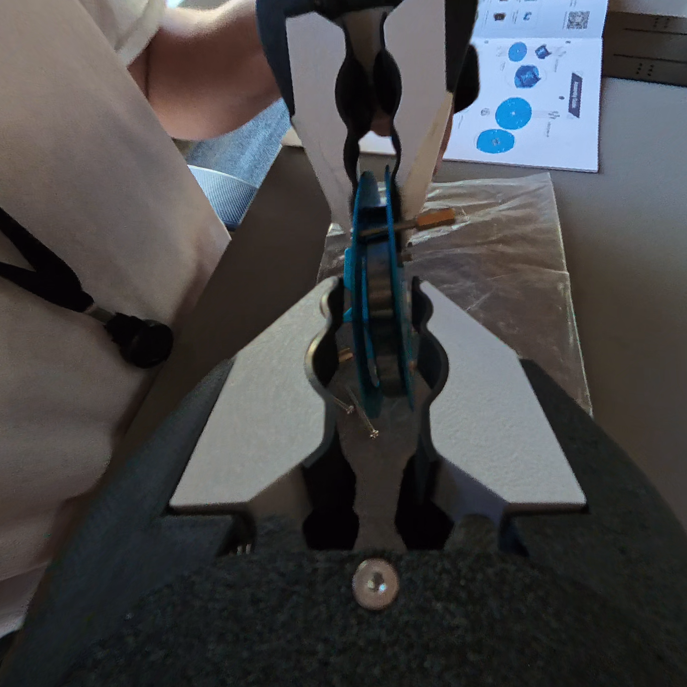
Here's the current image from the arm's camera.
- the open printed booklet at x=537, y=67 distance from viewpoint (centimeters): 34.9
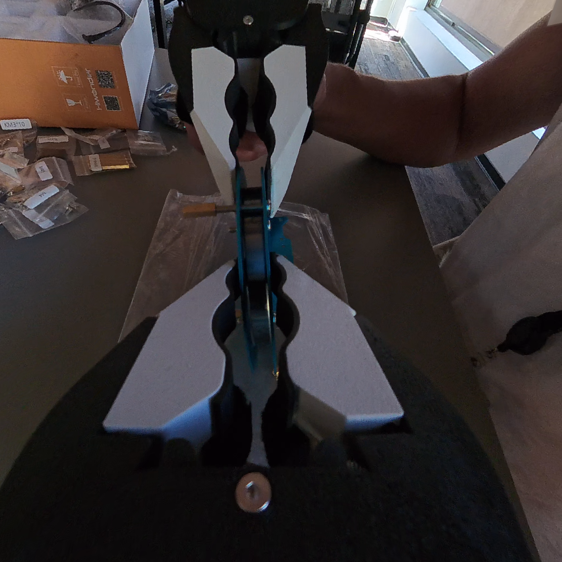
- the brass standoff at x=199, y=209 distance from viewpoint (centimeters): 16.1
